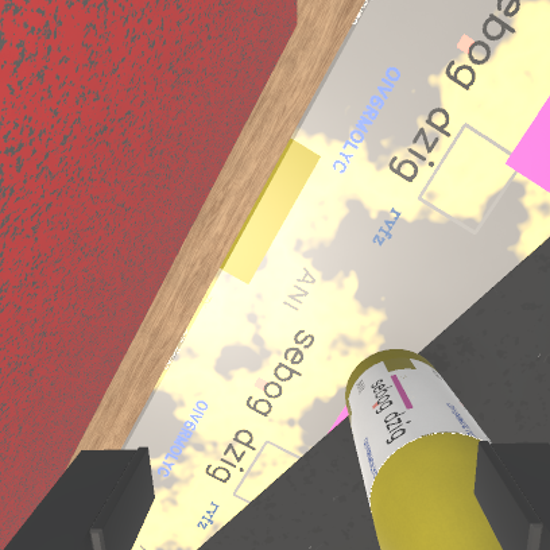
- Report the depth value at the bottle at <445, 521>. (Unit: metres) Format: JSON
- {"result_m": 0.143}
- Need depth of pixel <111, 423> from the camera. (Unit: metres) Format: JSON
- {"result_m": 1.238}
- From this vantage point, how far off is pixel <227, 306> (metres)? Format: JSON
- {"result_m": 0.268}
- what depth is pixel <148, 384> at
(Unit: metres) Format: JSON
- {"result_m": 1.214}
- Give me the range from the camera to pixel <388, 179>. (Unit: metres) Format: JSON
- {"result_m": 0.252}
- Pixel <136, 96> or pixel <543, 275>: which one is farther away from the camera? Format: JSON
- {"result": "pixel <136, 96>"}
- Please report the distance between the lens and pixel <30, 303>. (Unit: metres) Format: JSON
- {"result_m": 0.458}
